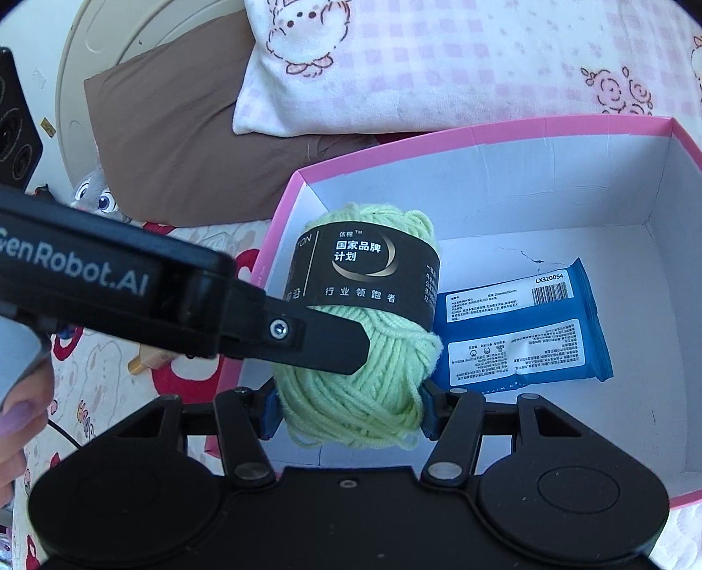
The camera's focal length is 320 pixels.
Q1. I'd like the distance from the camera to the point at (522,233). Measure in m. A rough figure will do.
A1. approx. 0.23 m

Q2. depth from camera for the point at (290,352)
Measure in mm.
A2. approx. 86 mm

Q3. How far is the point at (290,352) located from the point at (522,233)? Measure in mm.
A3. approx. 227 mm

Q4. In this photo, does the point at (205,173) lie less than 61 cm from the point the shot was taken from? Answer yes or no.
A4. yes

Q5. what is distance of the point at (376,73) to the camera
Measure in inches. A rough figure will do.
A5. approx. 10 in

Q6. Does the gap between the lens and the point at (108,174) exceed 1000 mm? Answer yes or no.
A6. no

